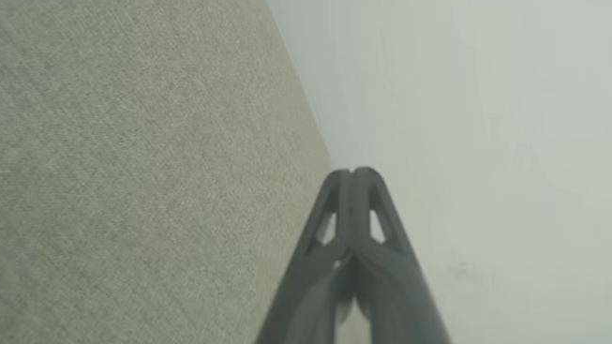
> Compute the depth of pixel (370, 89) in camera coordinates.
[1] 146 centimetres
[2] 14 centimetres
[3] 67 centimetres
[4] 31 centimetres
[3] 67 centimetres
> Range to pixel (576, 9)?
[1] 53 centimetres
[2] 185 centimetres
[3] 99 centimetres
[1] 53 centimetres
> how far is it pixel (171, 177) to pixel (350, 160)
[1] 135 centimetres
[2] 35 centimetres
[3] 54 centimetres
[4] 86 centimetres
[3] 54 centimetres
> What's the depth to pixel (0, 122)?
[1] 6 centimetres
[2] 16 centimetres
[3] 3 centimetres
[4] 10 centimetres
[2] 16 centimetres
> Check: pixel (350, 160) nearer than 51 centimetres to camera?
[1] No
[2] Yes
[1] No
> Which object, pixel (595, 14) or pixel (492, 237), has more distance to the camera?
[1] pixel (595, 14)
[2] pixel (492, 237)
[2] pixel (492, 237)
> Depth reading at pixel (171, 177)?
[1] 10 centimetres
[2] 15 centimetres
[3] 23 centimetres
[3] 23 centimetres
